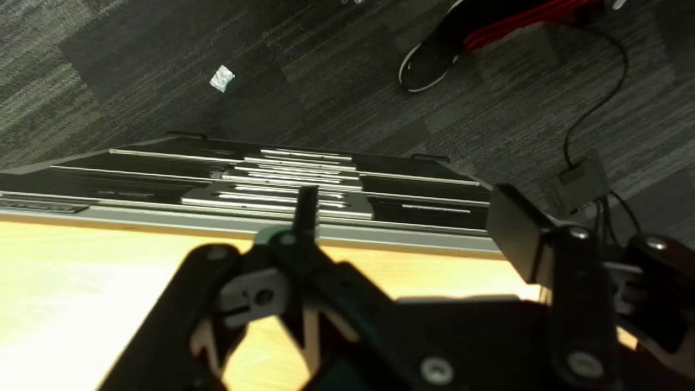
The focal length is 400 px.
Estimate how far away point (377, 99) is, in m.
1.195
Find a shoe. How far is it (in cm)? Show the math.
Pixel: (430, 58)
Endpoints: (403, 85), (450, 43)
Span in the image = √((450 - 403)² + (85 - 43)²) = 63 px
Real span ≈ 17.1 cm
Depth = focal length × real span / span in the image = 400 × 17.1 / 63 = 108.6 cm
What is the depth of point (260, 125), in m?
1.203
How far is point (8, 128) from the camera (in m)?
1.178
